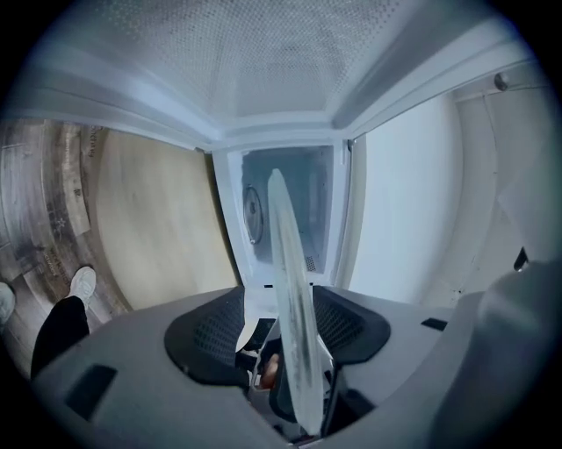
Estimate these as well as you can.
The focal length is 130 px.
Taking the point at <226, 133> as the reference, how far behind it is the point at <325, 148> in depth? Measure in centimeters. Answer in JSON. -> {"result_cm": 8.6}
Please give distance of the point at <217, 116> from the point at <226, 133>. Measure in centimeters. Answer in JSON. -> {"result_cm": 3.6}
Can you tell me whether the point at <187, 194> or the point at <217, 116> is closer to the camera? Answer in JSON. -> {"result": "point at <217, 116>"}
Say which is nearer to the lens: the point at <193, 112> or the point at <179, 269>. Answer in JSON. -> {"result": "point at <193, 112>"}
what depth is the point at <299, 174> at
Measure in centimeters. Answer in JSON. -> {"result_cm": 44.7}
How far do you reckon the point at <179, 269> is from the point at <187, 194>? Measure in centimeters. Answer in JSON. -> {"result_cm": 10.4}
